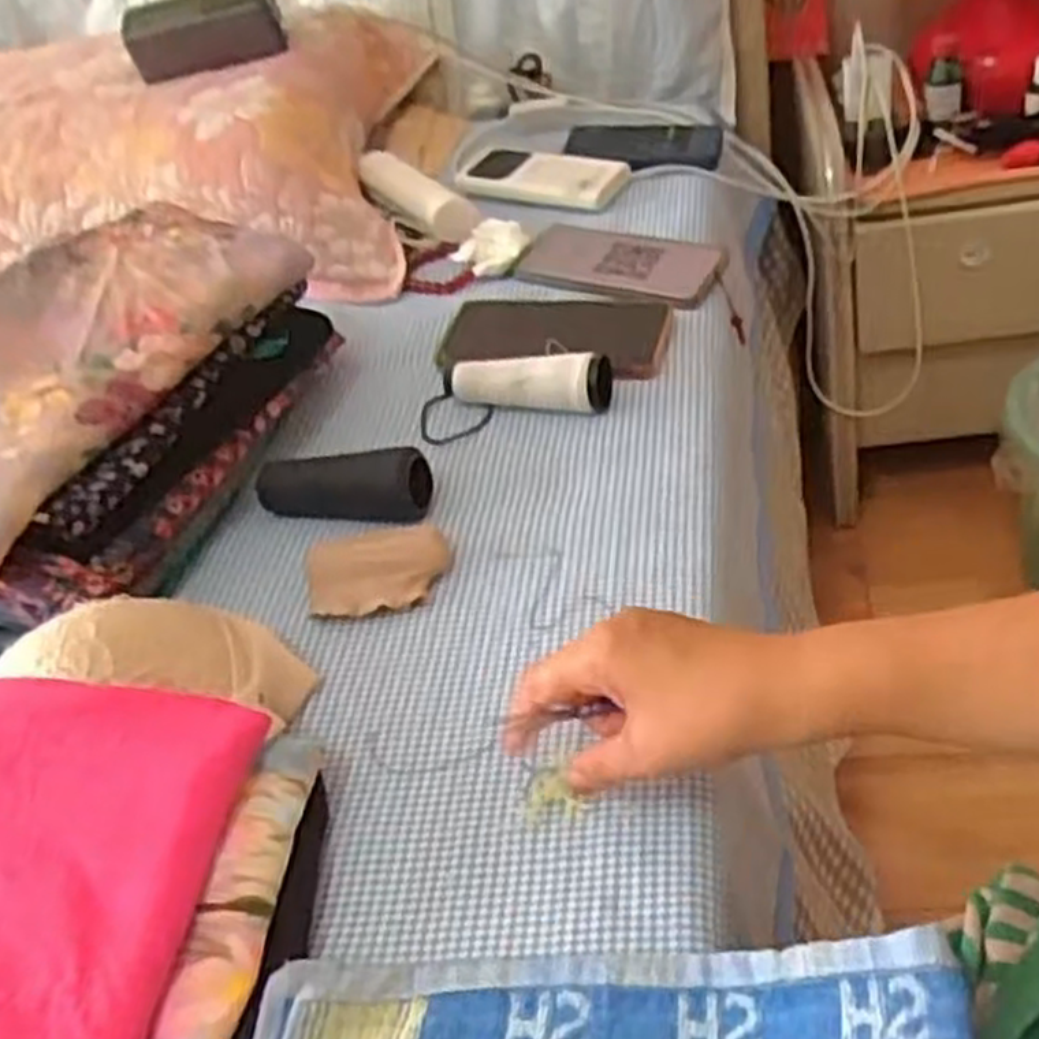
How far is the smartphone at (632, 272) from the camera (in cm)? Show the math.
Opposite edges: (524, 250), (719, 281)
Actual size across the view ≈ 15.7 cm
Apparent size = sqrt((719 - 524)^2 + (281 - 250)^2) = 197 px
Focal length ≈ 1050 px
Distance from the camera = focal length * actual size / apparent size = 1050 * 15.7 / 197 = 83.7 cm
